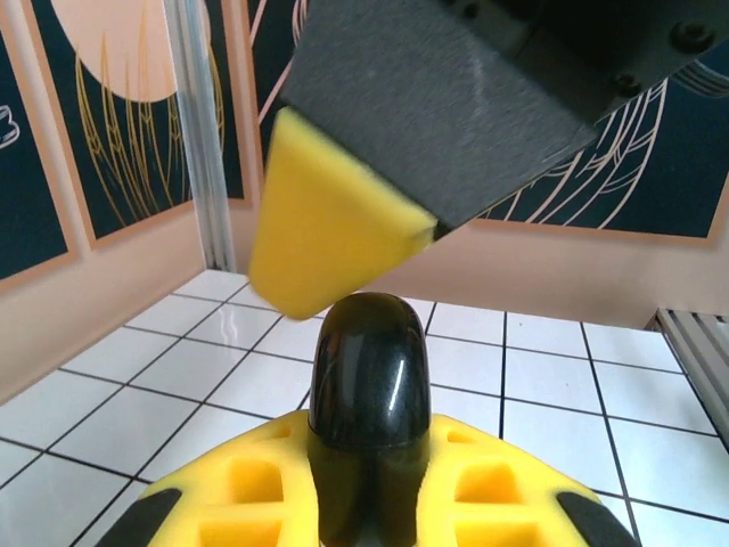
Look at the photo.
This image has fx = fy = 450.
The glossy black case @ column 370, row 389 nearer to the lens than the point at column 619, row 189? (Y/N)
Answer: Y
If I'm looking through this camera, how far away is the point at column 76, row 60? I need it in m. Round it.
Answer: 0.54
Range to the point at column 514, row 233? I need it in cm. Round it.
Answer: 67
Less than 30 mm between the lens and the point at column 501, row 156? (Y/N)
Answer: N
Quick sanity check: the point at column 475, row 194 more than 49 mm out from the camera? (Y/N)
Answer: Y
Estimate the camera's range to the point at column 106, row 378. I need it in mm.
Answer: 508
